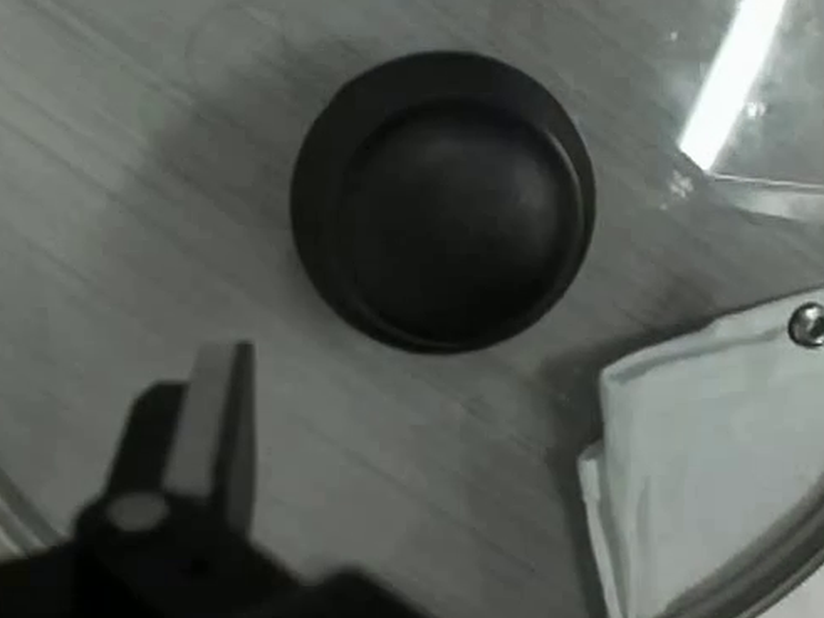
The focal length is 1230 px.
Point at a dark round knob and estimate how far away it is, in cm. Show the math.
Location: (445, 163)
Endpoints: (292, 202), (593, 202)
Apparent span = 593 - 292 = 301 px
Physical span ~ 5.5 cm
Depth = focal length * physical span / apparent span = 1230 * 5.5 / 301 = 22.5 cm
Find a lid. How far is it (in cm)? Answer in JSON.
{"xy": [438, 12], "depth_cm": 26.7}
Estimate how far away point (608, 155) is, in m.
0.274
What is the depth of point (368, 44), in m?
0.268
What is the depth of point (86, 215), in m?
0.274
